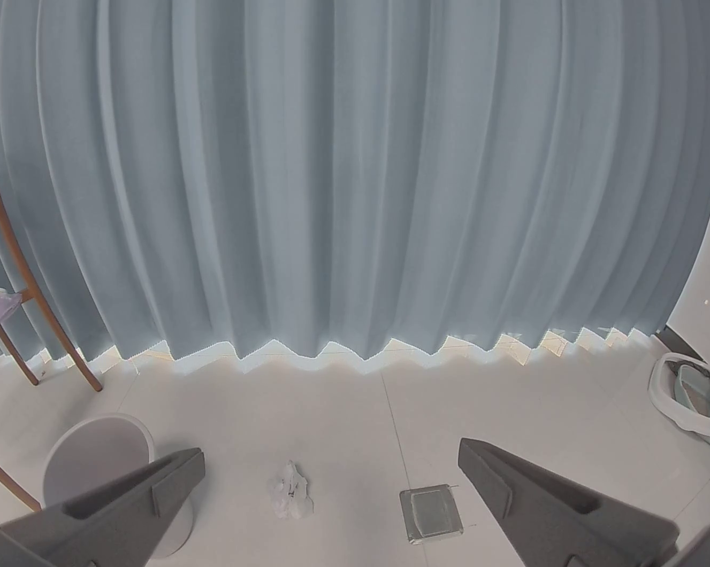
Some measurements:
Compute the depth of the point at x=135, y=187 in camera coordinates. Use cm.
52.7 centimetres.
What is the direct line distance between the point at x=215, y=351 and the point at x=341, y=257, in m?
0.541 metres.
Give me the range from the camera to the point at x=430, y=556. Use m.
0.370 metres.
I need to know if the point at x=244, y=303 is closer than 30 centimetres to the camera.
Nope.
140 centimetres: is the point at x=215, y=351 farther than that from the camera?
Nope.
